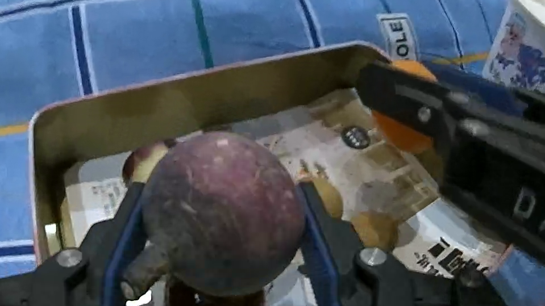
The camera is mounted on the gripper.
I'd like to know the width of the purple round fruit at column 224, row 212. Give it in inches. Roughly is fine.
About 2 in across.
